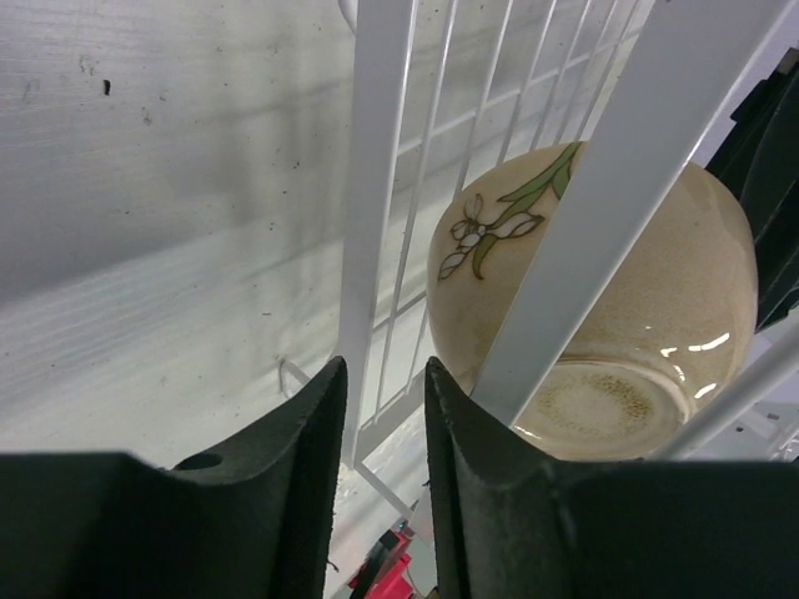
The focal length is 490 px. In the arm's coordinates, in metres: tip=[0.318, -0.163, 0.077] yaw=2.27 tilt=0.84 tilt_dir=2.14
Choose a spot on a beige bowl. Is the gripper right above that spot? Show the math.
Beige bowl: at (664, 340)
Spot straight below the gripper: (236, 262)
Error right in the picture ≈ 0.048 m
Error up in the picture ≈ 0.029 m (measured parallel to the ground, though from here the point appears below the landing spot)
Picture right, in the arm's axes = (cos(yaw), sin(yaw)) = (cos(2.27), sin(2.27)) = (-0.644, 0.765)
Picture up, in the arm's axes = (-sin(yaw), cos(yaw)) = (-0.765, -0.644)
Move = error right × picture right + error up × picture up = 0.048 × (-0.644, 0.765) + 0.029 × (-0.765, -0.644) = (-0.053, 0.018) m
Goal = tip + move = (0.318, -0.163) + (-0.053, 0.018) = (0.265, -0.145) m
Distance to move = √((-0.053)² + 0.018²) = 0.056 m
Lined up (within 0.02 m)? 0.056 ≥ 0.02, so no
